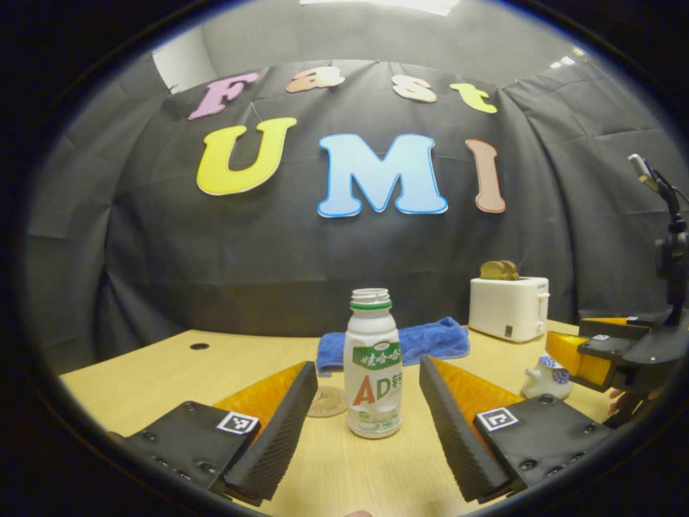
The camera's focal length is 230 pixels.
Q: Checking: how far is the surface at [415, 198] from my camera right now?
A: 61.7 cm
Q: Checking: how far is the surface at [308, 156] from my camera right now?
A: 63.1 cm
Q: Checking: how far is the surface at [478, 164] from my camera right now?
A: 63.5 cm
Q: Checking: how far is the surface at [209, 380] from my camera right now?
A: 34.1 cm
Q: Checking: how far is the surface at [479, 296] from my camera right now?
A: 55.0 cm
Q: Checking: how far is the surface at [339, 410] from my camera right now?
A: 26.8 cm
Q: In the actual world, the surface at [209, 380] is how far from the surface at [479, 296]?
A: 70.1 cm
Q: Let me know the depth of the surface at [387, 365].
A: 19.2 cm
